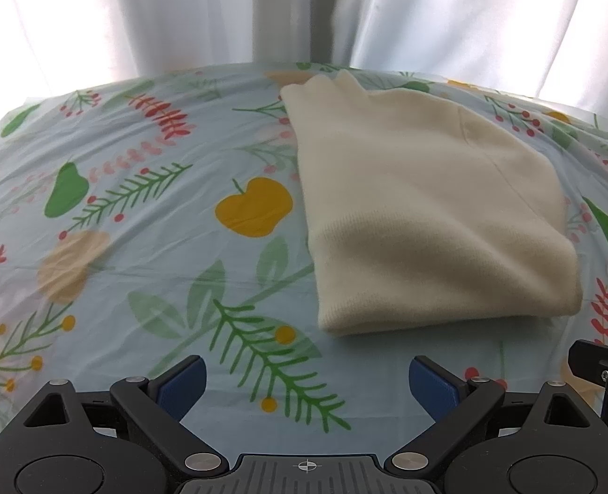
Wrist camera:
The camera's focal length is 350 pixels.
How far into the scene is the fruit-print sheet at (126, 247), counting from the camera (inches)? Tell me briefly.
10.4 inches, roughly.
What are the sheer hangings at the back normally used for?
They are normally used to cover a window and soften the light coming in.
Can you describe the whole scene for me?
A cream piece of knitted fabric lies folded on a light blue sheet printed with fruit and plants. Pale curtains hang behind it with light coming through. The dark jaws of a gripper reach in from the bottom edge.
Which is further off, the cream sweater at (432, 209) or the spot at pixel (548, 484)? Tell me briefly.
The cream sweater at (432, 209).
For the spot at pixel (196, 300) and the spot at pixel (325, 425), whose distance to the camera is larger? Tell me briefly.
Looks like the spot at pixel (196, 300).
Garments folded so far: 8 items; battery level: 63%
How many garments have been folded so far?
So far, 8 items have been folded.
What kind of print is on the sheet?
Fruit, leaves and berry sprigs
